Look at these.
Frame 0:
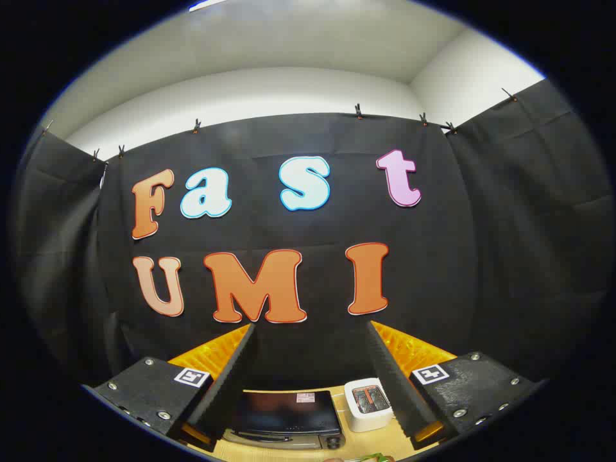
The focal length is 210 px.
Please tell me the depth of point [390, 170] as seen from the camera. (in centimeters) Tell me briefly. Somewhere near 77.4 cm.
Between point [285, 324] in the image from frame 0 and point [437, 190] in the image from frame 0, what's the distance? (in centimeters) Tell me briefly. It comes to 85.2 cm.
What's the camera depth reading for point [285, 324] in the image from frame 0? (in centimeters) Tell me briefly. Somewhere near 63.7 cm.
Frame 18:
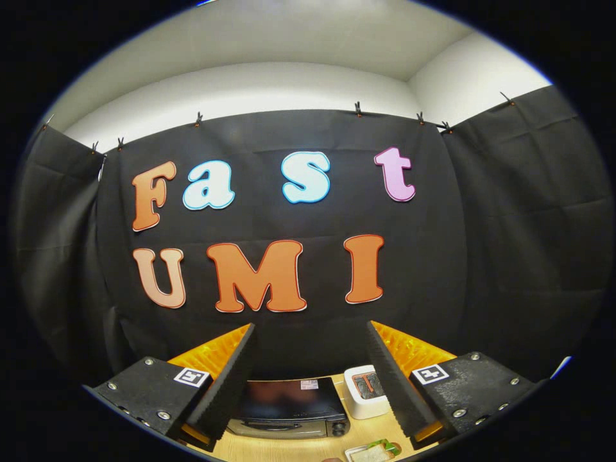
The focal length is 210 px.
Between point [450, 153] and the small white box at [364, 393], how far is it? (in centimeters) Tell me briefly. About 126.2 cm apart.
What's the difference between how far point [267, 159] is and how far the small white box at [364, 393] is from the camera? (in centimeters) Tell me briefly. Estimated 38.1 cm.
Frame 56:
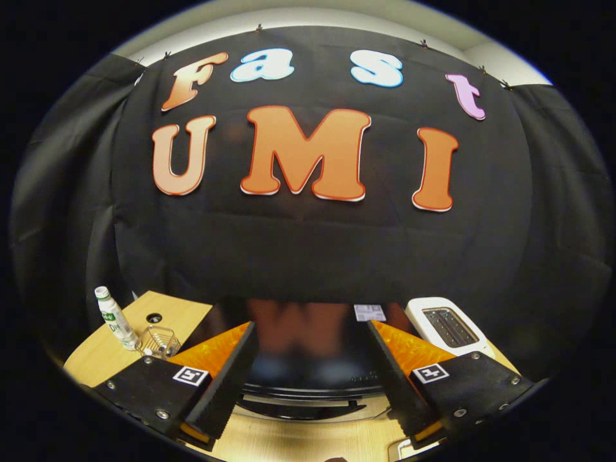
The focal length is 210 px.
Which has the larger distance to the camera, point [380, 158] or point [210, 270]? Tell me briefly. Point [210, 270], by depth.
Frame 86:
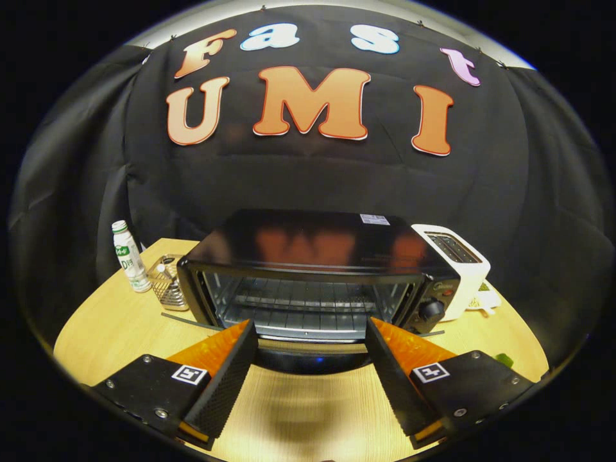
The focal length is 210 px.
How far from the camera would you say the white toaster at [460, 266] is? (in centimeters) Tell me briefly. Around 27.3 cm.
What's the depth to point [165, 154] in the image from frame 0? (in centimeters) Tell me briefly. Somewhere near 77.2 cm.
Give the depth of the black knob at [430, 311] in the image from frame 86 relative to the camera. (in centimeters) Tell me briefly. I'd estimate 19.6 cm.
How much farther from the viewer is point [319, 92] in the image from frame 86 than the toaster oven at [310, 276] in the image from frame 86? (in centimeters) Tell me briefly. 28.6 cm.
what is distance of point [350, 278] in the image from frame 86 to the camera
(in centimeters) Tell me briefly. Close to 19.3 cm.
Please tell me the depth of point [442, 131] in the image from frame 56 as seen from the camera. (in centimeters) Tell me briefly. It's about 48.2 cm away.
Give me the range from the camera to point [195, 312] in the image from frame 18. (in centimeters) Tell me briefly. The camera is 66.9 cm from point [195, 312] in the image from frame 18.
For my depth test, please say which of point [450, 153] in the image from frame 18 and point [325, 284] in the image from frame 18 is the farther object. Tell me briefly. It's point [450, 153] in the image from frame 18.
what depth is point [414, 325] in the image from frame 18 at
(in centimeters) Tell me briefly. It's roughly 73.6 cm from the lens.
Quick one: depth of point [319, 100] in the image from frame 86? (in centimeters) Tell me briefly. Roughly 49.1 cm.
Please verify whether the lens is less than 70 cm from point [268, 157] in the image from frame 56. yes
